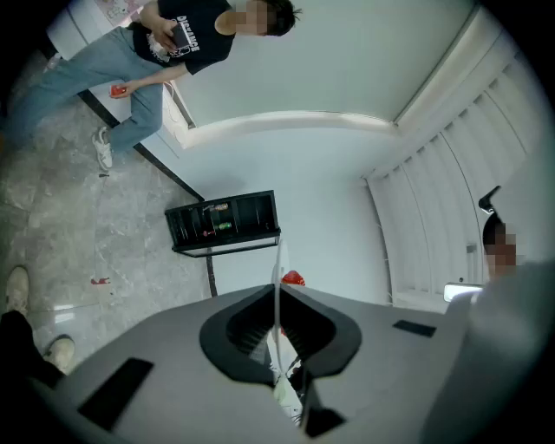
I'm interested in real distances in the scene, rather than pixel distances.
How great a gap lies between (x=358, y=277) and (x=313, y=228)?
102.8cm

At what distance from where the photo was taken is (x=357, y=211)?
6.172ft

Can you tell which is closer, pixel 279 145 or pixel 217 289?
pixel 279 145

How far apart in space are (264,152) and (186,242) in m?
1.23

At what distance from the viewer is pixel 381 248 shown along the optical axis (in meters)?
1.75

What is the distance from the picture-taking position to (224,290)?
1.70 metres

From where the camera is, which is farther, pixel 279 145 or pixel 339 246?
pixel 339 246

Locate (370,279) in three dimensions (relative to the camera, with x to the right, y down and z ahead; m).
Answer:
(1.430, 0.896, 1.665)

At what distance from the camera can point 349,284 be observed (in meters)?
1.67

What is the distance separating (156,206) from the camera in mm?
1004

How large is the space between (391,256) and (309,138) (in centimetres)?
204.0

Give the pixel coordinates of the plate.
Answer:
[277,268]

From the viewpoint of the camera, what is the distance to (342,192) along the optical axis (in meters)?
1.95

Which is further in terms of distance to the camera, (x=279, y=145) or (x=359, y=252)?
(x=359, y=252)

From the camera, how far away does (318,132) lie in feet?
3.35

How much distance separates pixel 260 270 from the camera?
68.79 inches

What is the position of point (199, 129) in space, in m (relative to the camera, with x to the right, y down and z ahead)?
(-0.704, -0.826, 0.927)

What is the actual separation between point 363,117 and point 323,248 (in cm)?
167.8
